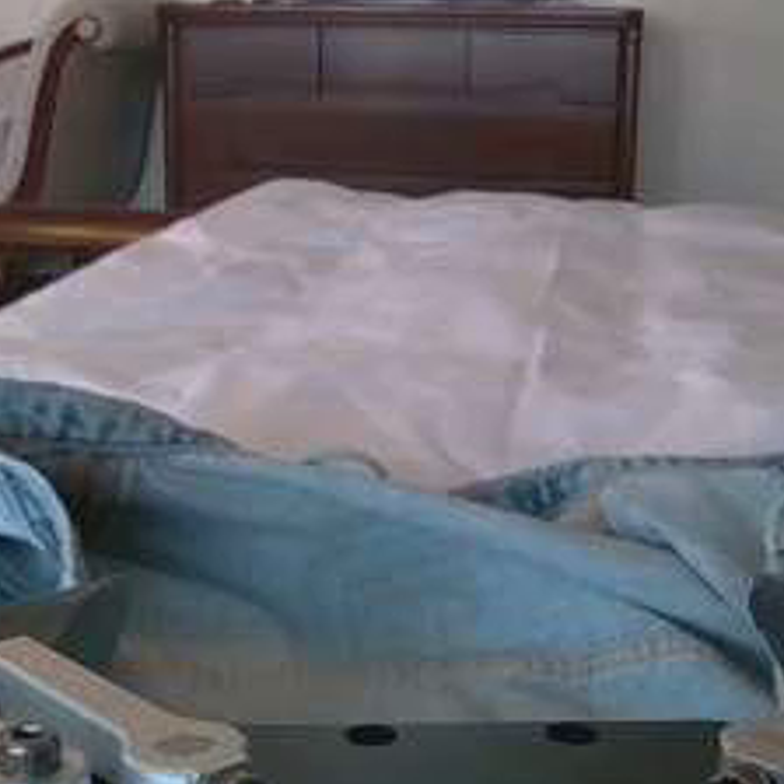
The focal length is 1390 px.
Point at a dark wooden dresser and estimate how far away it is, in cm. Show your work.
Position in the image: (407, 96)
Edges: (168, 106), (633, 95)
Size in pixels = √((633 - 168)² + (106 - 95)²) = 465 px
Physical size ≈ 112.8 cm
Distance from the camera = focal length · physical size / size in pixels = 1390 · 112.8 / 465 = 337.2 cm
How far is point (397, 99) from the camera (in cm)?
333.2
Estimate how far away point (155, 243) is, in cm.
144.1
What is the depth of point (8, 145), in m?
3.32
